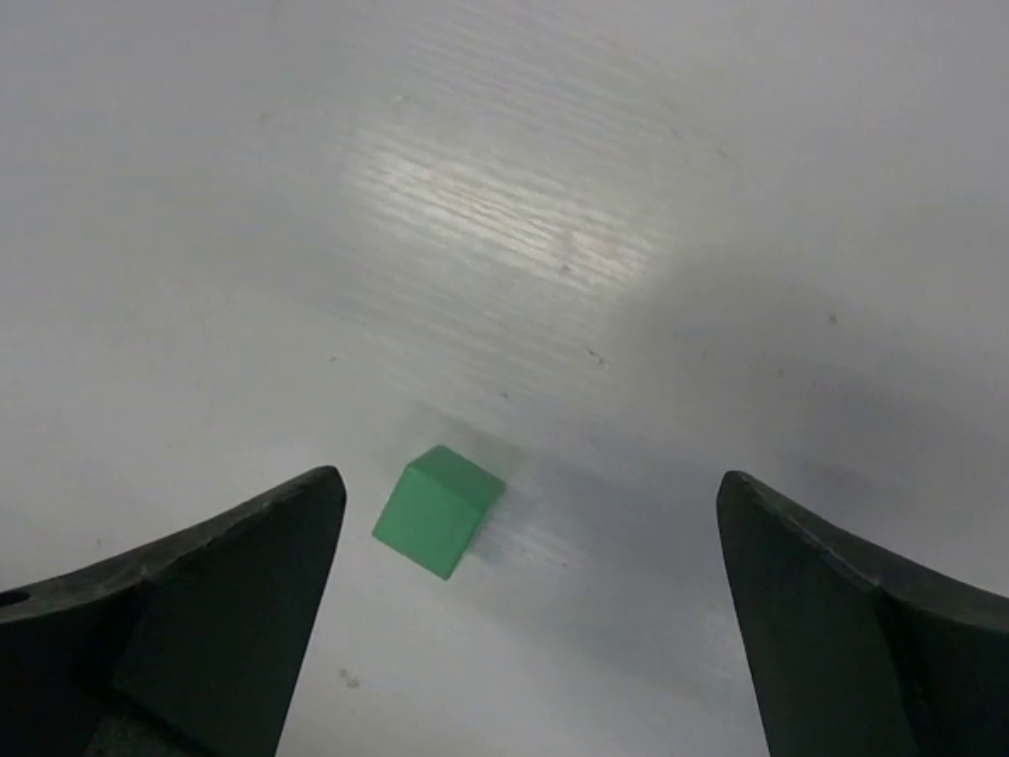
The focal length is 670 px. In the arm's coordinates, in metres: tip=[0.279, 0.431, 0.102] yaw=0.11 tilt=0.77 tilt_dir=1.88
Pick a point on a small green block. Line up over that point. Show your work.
Small green block: pixel (442, 498)
Going straight down, the gripper lands at: (585, 428)
Offset right in the image ≈ -0.041 m
Offset up in the image ≈ -0.020 m
Image right, in the arm's axes = (cos(yaw), sin(yaw)) = (cos(0.11), sin(0.11)) = (0.994, 0.110)
Image up, in the arm's axes = (-sin(yaw), cos(yaw)) = (-0.110, 0.994)
Move = offset right × image right + offset up × image up = -0.041 × (0.994, 0.110) + (-0.020) × (-0.110, 0.994) = (-0.039, -0.024) m
New position = tip + move = (0.279, 0.431) + (-0.039, -0.024) = (0.240, 0.407) m
Length of the move = √((-0.039)² + (-0.024)²) = 0.046 m
Lined up already (within 0.02 m)? 0.046 ≥ 0.02, so no
